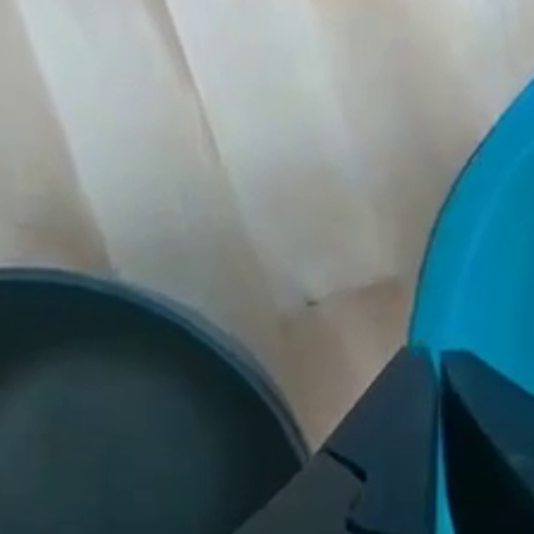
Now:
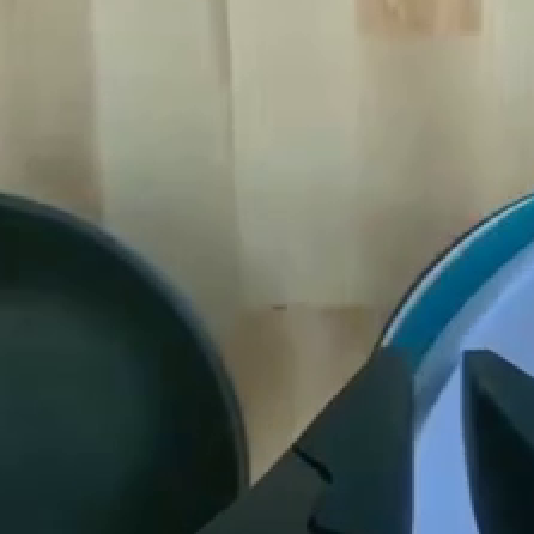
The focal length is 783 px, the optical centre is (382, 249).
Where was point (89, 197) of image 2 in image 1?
[91, 245]
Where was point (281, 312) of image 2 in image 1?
[316, 307]
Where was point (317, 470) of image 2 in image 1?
on the gripper
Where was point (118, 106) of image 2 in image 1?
[89, 142]
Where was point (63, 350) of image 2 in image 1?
[108, 403]
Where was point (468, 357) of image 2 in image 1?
on the gripper
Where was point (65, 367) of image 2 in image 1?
[116, 418]
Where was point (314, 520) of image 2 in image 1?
on the gripper
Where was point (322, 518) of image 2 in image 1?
on the gripper
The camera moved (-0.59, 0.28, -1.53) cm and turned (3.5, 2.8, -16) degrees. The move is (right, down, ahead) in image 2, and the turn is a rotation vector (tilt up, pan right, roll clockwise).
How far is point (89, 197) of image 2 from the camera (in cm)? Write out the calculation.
Match in image 1: (91, 245)
Lens distortion: small
Without the rotation = (91, 245) rotated by (-3.5, -2.8, 16) degrees = (54, 206)
Parallax in x = 54 - 89 = -35 px
Pixels from centre = 54 - 382 = -328 px
Depth = (focal length × move right - pixels from centre × move ahead) / parallax = (783 × (-0.59) - (-328) × (-1.53)) / (-35) = (-461.97 - 501.84) / (-35) = -963.81 / (-35) = 27.5 cm
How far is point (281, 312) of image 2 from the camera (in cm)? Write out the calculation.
Match in image 1: (316, 307)
Lens distortion: small
Without the rotation = (316, 307) rotated by (-3.5, -2.8, 16) degrees = (257, 329)
Parallax in x = 257 - 281 = -24 px
Pixels from centre = 257 - 382 = -125 px
Depth = (focal length × move right - pixels from centre × move ahead) / parallax = (783 × (-0.59) - (-125) × (-1.53)) / (-24) = (-461.97 - 191.25) / (-24) = -653.22 / (-24) = 27.2 cm
